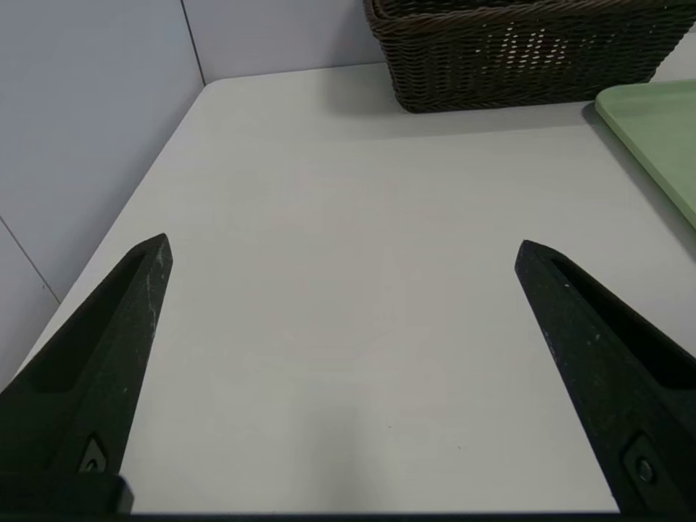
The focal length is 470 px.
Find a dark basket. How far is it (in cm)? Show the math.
Pixel: (524, 58)
Edges: (384, 56), (665, 56)
Span in the image = 665 − 384 = 281 px
Real span ≈ 24.8 cm
Depth = focal length × real span / span in the image = 470 × 24.8 / 281 = 41.5 cm
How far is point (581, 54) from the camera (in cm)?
41.1
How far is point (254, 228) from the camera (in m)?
0.368
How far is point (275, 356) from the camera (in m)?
0.272
